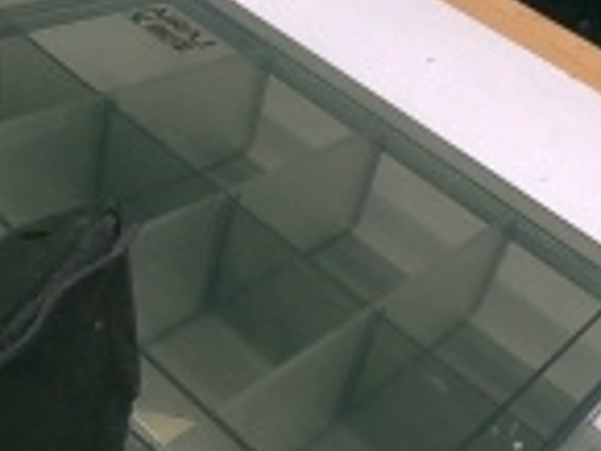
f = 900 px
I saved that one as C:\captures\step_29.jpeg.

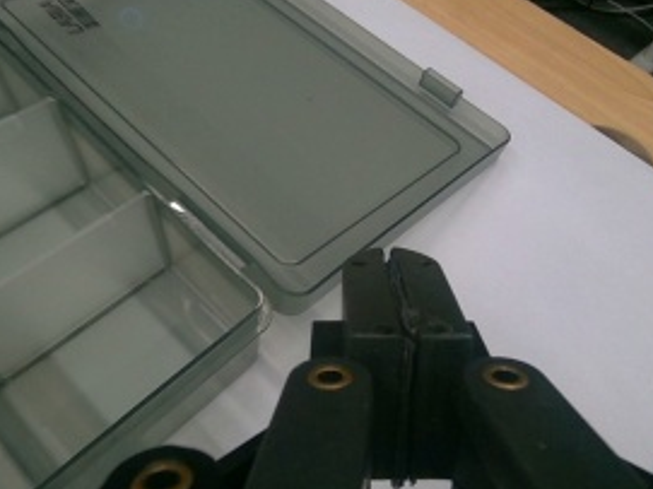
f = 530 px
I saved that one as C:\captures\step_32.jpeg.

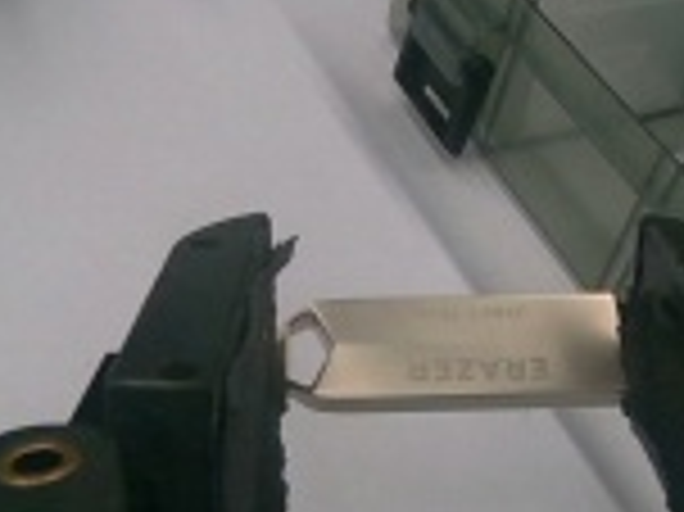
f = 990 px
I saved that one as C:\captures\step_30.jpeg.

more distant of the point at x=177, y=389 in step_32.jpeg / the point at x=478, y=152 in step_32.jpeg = point at x=478, y=152 in step_32.jpeg
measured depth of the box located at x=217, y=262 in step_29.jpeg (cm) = 23.6
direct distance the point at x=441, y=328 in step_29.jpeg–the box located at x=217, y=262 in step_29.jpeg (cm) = 6.1
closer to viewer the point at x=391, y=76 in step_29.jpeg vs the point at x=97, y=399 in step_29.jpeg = point at x=97, y=399 in step_29.jpeg
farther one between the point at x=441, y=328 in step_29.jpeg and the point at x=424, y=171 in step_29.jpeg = point at x=424, y=171 in step_29.jpeg
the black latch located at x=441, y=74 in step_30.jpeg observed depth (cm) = 21.2
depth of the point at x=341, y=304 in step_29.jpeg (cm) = 21.1
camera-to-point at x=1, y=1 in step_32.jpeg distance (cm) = 25.2
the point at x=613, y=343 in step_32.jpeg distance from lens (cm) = 18.9
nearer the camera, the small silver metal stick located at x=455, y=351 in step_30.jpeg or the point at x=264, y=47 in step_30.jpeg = small silver metal stick located at x=455, y=351 in step_30.jpeg
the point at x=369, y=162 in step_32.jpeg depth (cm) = 22.1
